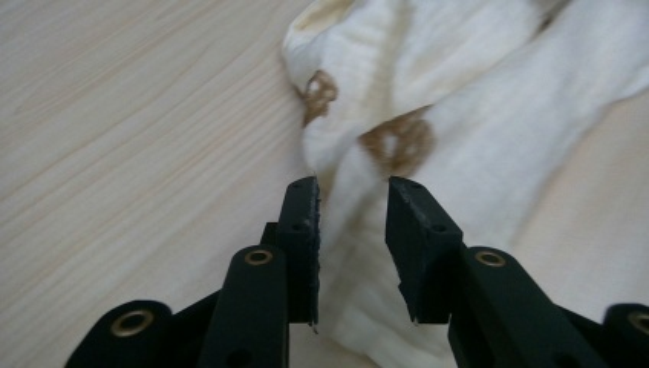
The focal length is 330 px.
- Is the spot at pixel 314,108 nearer to the point the photo was taken from than the spot at pixel 17,132?
- yes
- Please report the distance between the lens and the spot at pixel 309,292. Tell me briefly.
- The spot at pixel 309,292 sits 3.0 in from the camera.
- Can you tell me which is farther away, the spot at pixel 91,135 or the spot at pixel 118,238? Use a full sentence.
- Out of the spot at pixel 91,135 and the spot at pixel 118,238, the one further from the camera is the spot at pixel 91,135.
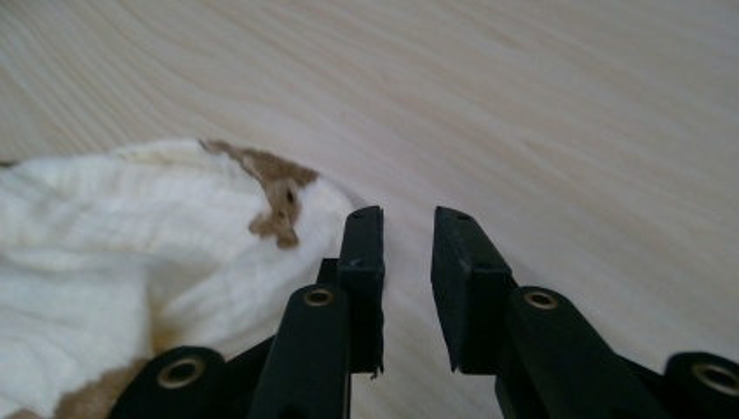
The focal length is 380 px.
- Is the spot at pixel 18,185 nearer to the point the photo was taken from than the spot at pixel 28,105?
- yes
- Please report the distance between the lens and the cloth near 131,236. Tell me briefly.
- The cloth near 131,236 sits 6.2 in from the camera.
- Can you tell me which is farther away, the spot at pixel 556,82 or the spot at pixel 298,306? Use a full sentence.
- Out of the spot at pixel 556,82 and the spot at pixel 298,306, the one further from the camera is the spot at pixel 556,82.
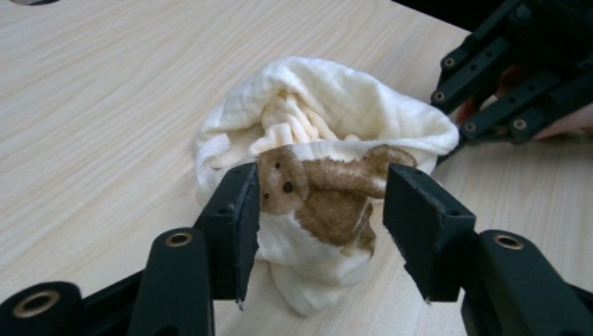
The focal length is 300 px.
- Is the spot at pixel 234,188 nearer to the point the photo was taken from than the spot at pixel 283,90?
- yes
- Please report the distance between the lens and the spot at pixel 266,245. Tell me briefly.
- The spot at pixel 266,245 sits 5.3 in from the camera.
- Can you tell me which is farther away, the spot at pixel 569,58 or the spot at pixel 490,79? Use a full sentence.
- Out of the spot at pixel 569,58 and the spot at pixel 490,79, the one further from the camera is the spot at pixel 490,79.
